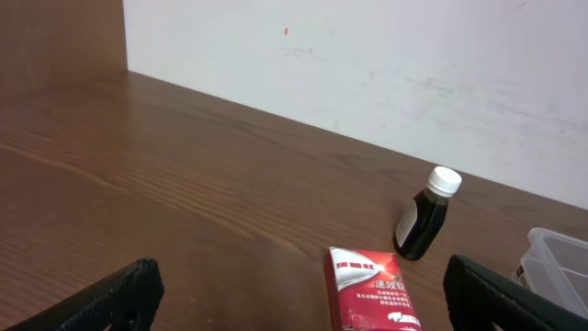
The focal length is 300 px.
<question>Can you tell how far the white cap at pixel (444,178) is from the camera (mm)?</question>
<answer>The range from the camera to the white cap at pixel (444,178) is 308 millimeters.</answer>
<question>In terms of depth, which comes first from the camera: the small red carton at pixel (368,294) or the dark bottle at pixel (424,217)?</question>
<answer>Comparing the small red carton at pixel (368,294) and the dark bottle at pixel (424,217), the smaller distance from the camera belongs to the small red carton.</answer>
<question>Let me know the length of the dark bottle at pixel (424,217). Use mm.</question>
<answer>Measured along its longest side, the dark bottle at pixel (424,217) is about 115 millimeters.</answer>
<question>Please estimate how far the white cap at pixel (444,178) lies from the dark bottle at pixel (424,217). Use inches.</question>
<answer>Going straight from the white cap at pixel (444,178) to the dark bottle at pixel (424,217) covers 1.9 inches.</answer>
